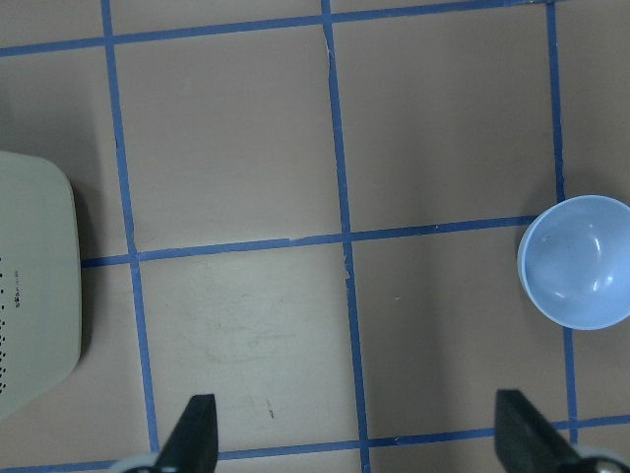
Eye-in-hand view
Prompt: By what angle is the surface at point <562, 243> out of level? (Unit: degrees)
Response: approximately 4°

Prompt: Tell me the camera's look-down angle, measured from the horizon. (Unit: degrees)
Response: approximately 86°

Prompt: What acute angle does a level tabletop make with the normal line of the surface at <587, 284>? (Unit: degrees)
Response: approximately 70°

